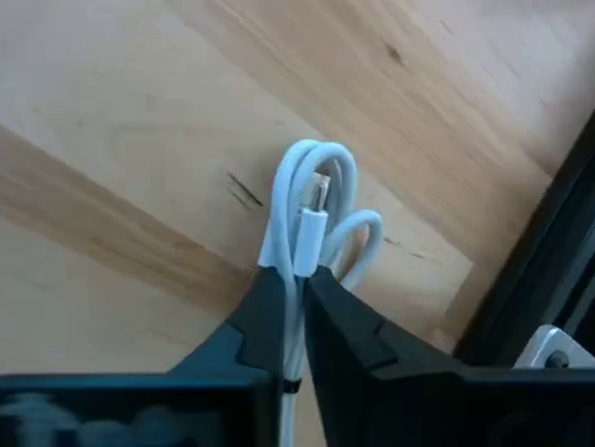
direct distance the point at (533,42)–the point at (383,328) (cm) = 13.2
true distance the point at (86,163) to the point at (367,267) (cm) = 8.6
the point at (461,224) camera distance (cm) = 14.9
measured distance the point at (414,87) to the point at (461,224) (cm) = 5.1
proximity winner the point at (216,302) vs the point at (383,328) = point at (383,328)
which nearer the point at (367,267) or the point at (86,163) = point at (86,163)
